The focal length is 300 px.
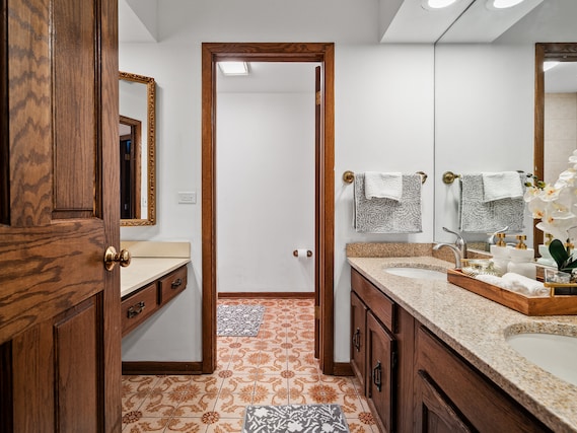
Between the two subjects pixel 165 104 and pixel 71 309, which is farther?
pixel 165 104

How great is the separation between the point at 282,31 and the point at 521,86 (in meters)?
1.35

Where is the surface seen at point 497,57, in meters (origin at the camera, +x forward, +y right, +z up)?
(1.47, 1.01, 0.77)

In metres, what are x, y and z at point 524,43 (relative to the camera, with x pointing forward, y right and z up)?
(1.26, 0.97, 0.72)

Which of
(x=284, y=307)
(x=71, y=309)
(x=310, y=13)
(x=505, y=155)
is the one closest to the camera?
(x=71, y=309)

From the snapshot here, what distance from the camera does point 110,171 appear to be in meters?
0.81

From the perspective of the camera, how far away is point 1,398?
47cm

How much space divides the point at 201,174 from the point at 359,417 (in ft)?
5.39

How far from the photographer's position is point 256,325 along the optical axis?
276 centimetres

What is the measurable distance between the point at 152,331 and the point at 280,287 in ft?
5.85

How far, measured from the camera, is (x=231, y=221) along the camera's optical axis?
3525mm

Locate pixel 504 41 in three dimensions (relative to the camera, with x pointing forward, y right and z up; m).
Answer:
(1.40, 1.00, 0.81)

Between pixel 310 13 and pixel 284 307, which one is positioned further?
pixel 284 307

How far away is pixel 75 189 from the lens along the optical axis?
673 mm

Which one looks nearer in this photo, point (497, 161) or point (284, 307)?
point (497, 161)

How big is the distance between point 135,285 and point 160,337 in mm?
822

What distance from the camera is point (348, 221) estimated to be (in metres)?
1.95

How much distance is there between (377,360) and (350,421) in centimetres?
41

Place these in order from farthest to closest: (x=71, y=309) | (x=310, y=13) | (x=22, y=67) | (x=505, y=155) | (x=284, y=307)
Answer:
(x=284, y=307) → (x=310, y=13) → (x=505, y=155) → (x=71, y=309) → (x=22, y=67)

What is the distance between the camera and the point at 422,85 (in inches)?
76.2

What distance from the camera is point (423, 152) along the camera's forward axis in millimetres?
1948

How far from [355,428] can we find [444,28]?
222cm

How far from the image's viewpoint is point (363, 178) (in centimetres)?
187
